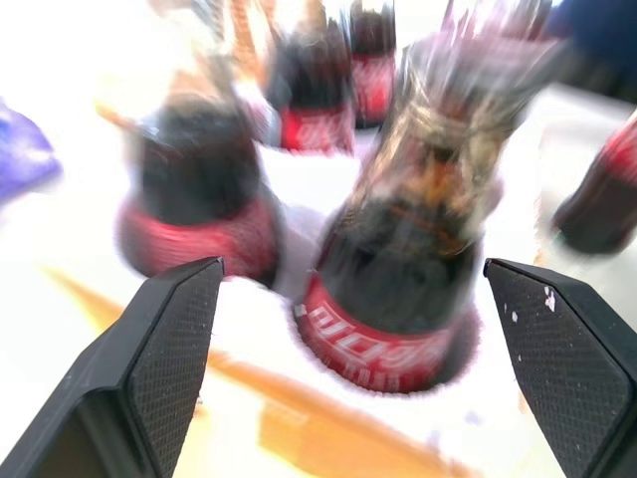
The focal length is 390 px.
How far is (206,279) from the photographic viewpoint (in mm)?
93

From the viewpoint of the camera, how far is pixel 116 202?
0.15 m

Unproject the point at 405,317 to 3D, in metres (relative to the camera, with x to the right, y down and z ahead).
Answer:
(0.025, 0.022, 0.115)

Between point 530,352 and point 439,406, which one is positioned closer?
point 530,352

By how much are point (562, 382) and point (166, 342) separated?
0.238ft

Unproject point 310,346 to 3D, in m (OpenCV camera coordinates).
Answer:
(-0.003, 0.034, 0.127)

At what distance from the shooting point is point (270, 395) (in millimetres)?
127

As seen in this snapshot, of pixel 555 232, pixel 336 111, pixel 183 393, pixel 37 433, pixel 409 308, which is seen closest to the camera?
pixel 37 433

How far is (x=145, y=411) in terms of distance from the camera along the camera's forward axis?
61 millimetres

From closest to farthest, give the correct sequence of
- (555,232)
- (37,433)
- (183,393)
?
(37,433) → (183,393) → (555,232)

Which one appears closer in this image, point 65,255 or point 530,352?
point 530,352

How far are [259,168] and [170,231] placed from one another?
0.04 meters

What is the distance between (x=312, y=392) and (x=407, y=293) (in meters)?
0.04

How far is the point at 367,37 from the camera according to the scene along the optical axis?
0.776 feet

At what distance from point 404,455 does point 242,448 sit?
105mm

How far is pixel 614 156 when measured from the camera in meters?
0.27

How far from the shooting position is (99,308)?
0.444 feet

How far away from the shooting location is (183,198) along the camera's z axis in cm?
12.8

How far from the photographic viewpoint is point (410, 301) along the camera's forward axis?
4.43 inches

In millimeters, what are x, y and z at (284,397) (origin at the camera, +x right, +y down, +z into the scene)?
(-11, 50, 124)

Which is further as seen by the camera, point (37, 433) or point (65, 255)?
point (65, 255)

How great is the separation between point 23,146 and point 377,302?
0.30 meters

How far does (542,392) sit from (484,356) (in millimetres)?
53
